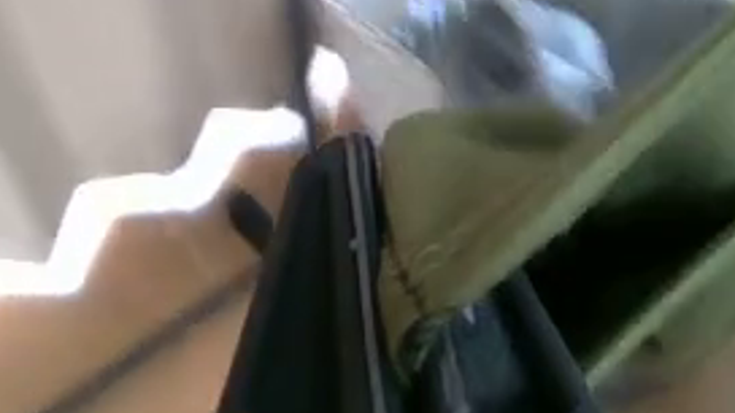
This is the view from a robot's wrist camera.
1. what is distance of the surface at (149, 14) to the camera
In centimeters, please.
Approximately 91.9 cm.
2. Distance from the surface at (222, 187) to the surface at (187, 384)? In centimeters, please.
Approximately 26.6 cm.
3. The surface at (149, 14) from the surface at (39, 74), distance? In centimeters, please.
Approximately 13.1 cm.
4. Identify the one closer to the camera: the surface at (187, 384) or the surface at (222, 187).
The surface at (187, 384).
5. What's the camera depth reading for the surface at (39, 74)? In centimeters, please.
Approximately 88.4 cm.
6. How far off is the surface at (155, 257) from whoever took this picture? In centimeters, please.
Approximately 105.7 cm.
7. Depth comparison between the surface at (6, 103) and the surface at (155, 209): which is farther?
The surface at (155, 209).
